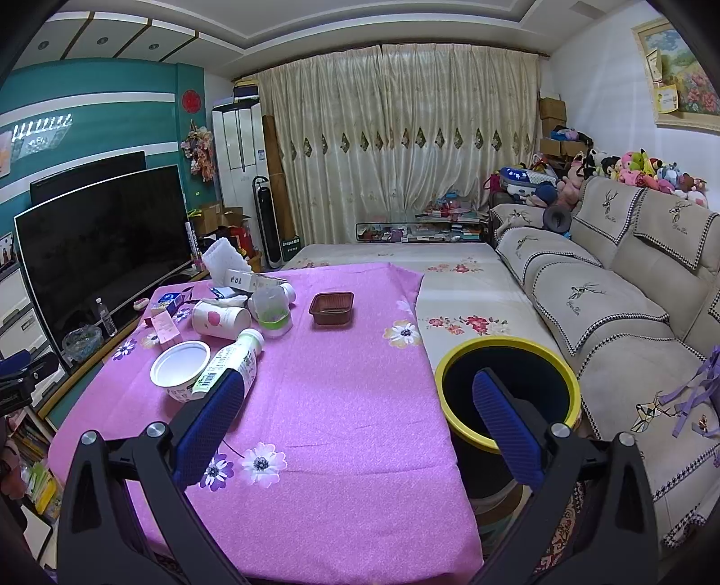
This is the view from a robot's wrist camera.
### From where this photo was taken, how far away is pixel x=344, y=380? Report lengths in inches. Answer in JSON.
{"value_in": 13.0}

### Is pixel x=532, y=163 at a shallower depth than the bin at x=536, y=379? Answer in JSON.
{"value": false}

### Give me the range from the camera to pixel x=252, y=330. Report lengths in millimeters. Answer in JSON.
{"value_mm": 380}

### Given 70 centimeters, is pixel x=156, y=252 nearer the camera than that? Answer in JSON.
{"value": false}

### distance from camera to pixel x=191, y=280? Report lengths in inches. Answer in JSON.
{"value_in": 66.7}

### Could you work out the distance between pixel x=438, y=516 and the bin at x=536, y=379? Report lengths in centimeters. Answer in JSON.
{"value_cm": 32.3}

